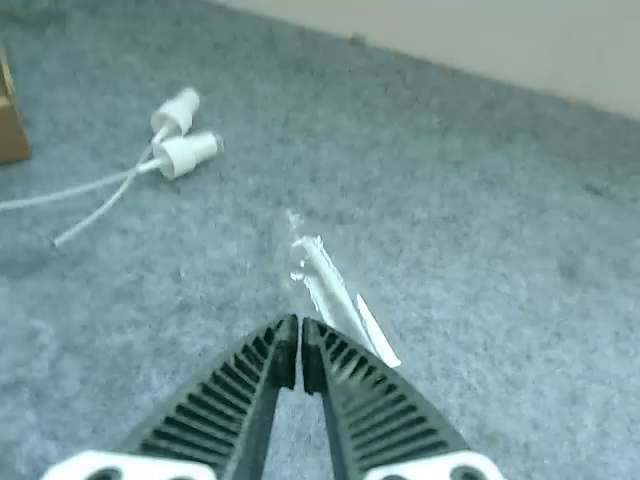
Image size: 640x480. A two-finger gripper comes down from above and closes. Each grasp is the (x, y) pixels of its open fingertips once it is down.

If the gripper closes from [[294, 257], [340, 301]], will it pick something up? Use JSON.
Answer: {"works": false, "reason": "finger_hits_object"}

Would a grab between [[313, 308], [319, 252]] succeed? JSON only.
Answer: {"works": false, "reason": "too_narrow"}

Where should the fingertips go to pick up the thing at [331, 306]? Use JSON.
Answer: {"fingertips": [[283, 280], [347, 277]]}

